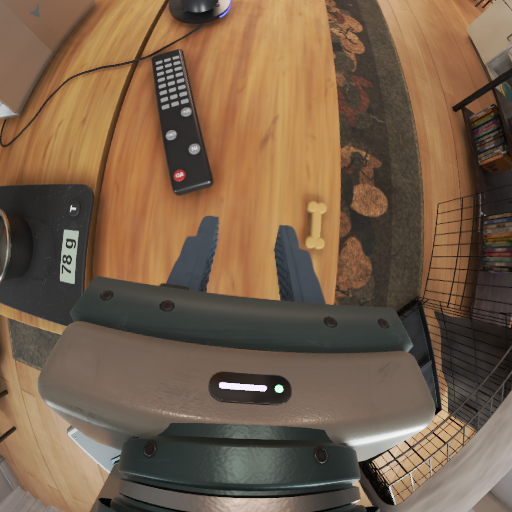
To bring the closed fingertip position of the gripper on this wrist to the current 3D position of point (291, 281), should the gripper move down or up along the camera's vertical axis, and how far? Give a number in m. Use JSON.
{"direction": "down", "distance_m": 0.026}

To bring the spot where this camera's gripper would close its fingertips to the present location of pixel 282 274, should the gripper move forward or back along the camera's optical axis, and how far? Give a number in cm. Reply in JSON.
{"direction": "back", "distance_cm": 3.2}

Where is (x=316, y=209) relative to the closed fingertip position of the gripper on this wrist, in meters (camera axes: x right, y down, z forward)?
(0.073, -0.037, 0.103)

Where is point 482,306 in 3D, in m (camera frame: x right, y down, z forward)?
(0.957, 0.213, 0.721)

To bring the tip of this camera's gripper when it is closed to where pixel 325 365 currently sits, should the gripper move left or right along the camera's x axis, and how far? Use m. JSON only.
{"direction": "right", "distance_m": 0.024}

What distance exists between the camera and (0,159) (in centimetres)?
22.9

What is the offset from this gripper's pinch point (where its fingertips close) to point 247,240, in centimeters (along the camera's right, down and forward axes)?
(-0.4, -0.2, 10.5)

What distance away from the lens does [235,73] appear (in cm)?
26.9

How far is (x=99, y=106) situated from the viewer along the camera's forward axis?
24.7 centimetres

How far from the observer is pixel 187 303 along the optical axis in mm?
72

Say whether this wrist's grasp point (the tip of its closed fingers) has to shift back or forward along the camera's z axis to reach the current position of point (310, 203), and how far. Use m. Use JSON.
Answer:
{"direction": "forward", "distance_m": 0.102}

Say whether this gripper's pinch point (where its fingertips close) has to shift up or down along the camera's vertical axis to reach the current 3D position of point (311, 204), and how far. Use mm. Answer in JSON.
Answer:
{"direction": "up", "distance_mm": 42}

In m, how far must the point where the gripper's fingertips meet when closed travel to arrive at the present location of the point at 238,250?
0.11

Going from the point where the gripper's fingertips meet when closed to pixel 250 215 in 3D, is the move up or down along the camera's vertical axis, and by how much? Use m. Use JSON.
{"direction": "up", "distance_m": 0.030}

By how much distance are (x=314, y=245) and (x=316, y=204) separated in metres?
0.05

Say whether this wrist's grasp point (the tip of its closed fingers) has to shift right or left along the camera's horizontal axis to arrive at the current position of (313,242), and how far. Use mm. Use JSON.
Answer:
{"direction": "right", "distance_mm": 68}

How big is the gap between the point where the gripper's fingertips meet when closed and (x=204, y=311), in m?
0.10

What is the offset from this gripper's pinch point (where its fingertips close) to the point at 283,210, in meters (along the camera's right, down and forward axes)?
(0.036, -0.036, 0.109)
